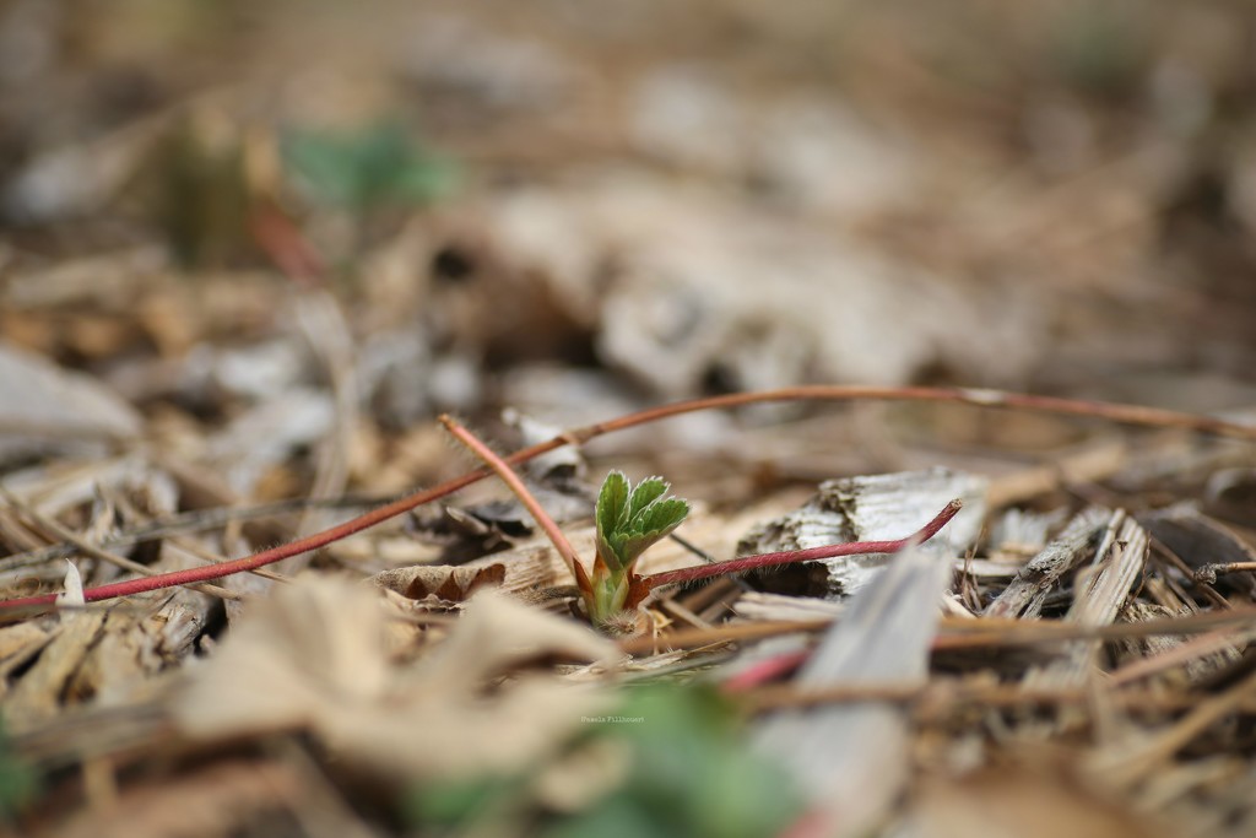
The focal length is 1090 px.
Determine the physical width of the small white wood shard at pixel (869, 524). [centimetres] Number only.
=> 1.2
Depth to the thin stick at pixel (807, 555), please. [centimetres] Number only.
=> 12.9
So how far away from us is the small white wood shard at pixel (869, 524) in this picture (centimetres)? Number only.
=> 14.0
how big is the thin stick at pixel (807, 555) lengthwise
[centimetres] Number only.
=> 3.7
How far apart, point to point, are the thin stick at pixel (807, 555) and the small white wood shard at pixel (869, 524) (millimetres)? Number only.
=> 15
